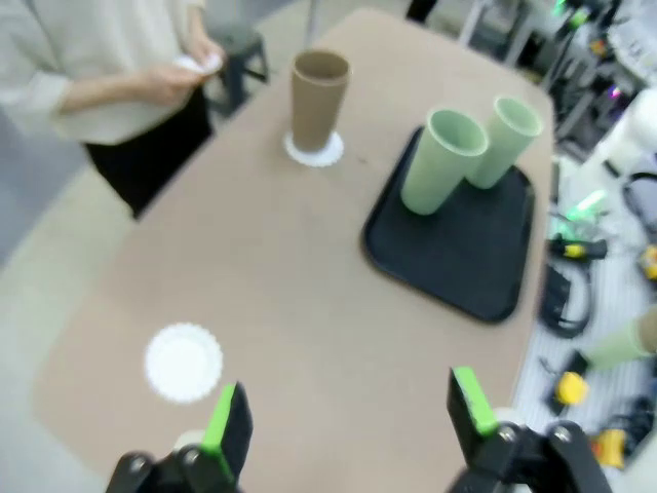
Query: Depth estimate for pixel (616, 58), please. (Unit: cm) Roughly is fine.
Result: 155 centimetres.
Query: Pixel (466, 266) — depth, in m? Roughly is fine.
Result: 0.55 metres.
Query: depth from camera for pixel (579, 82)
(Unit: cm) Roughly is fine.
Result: 191 centimetres.
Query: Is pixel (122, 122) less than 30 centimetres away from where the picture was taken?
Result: No.
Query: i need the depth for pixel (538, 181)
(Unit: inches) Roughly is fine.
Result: 26 inches.
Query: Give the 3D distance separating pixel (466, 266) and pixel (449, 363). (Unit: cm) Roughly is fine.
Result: 15 centimetres.
